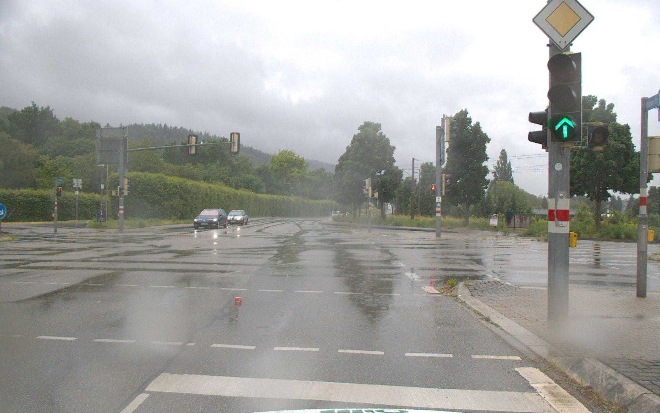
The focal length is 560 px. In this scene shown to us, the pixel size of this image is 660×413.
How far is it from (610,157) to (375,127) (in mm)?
47128

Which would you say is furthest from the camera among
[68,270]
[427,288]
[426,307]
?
[68,270]

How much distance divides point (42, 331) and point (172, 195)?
46046 millimetres

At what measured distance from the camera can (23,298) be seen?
351 inches

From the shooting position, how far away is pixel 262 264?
14.6 m

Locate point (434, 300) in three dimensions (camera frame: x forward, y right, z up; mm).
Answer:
(9068, 1618, -1514)

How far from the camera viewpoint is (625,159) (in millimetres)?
39232

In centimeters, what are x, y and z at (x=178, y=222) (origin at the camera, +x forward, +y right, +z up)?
(4668, -1318, -158)

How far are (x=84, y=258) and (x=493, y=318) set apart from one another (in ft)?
42.5

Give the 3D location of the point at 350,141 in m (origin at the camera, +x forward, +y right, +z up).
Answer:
(65.23, 1.76, 6.83)

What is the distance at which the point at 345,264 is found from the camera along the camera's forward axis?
2111 inches

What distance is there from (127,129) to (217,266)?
27.9m

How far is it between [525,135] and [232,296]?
206 inches

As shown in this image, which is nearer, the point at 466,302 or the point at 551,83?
the point at 551,83

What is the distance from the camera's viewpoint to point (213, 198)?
63.9m

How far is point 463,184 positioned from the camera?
45.5 meters

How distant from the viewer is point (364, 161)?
53070 mm

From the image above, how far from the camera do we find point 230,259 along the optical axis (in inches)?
628

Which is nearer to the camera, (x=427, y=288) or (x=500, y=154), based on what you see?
(x=500, y=154)

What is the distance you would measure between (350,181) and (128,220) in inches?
797

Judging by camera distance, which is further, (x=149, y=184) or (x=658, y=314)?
(x=149, y=184)

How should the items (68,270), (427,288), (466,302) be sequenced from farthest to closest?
(68,270) → (427,288) → (466,302)

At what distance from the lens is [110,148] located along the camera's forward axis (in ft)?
127
